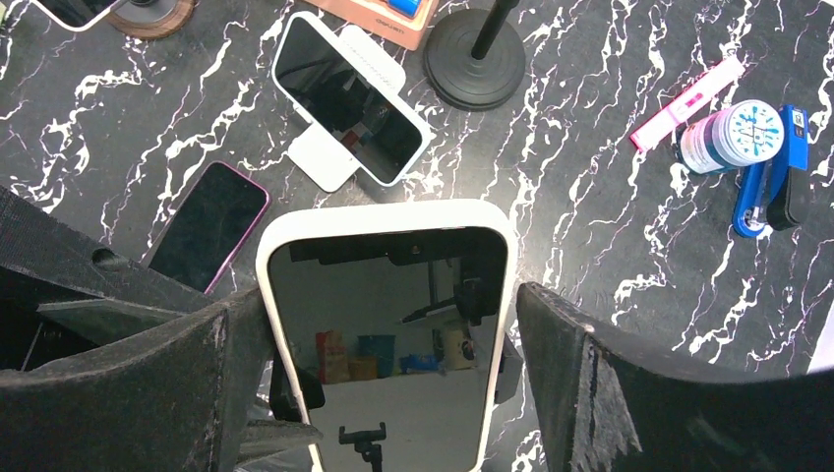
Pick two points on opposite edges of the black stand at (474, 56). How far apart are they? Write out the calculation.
Real size ~ 11.0 cm
Endpoints: (424, 63), (523, 51)
Size in the image = sqrt((523 - 424)**2 + (63 - 51)**2) = 100 px
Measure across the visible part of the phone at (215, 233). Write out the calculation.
Real size ~ 7.2 cm
Endpoints: (178, 209), (238, 249)
Size in the image = sqrt((238 - 178)**2 + (249 - 209)**2) = 72 px
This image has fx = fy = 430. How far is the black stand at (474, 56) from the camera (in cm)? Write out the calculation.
Depth = focal length * real size / size in the image = 430 * 11.0 / 100 = 47.3 cm
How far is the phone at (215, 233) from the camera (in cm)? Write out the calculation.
Depth = focal length * real size / size in the image = 430 * 7.2 / 72 = 43.0 cm
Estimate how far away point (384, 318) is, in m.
0.14
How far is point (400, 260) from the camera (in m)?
0.12
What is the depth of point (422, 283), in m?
0.13
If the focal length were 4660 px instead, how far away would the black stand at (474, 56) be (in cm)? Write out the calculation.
Depth = focal length * real size / size in the image = 4660 * 11.0 / 100 = 512.6 cm
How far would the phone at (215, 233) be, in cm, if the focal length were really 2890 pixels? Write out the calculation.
Depth = focal length * real size / size in the image = 2890 * 7.2 / 72 = 289.0 cm
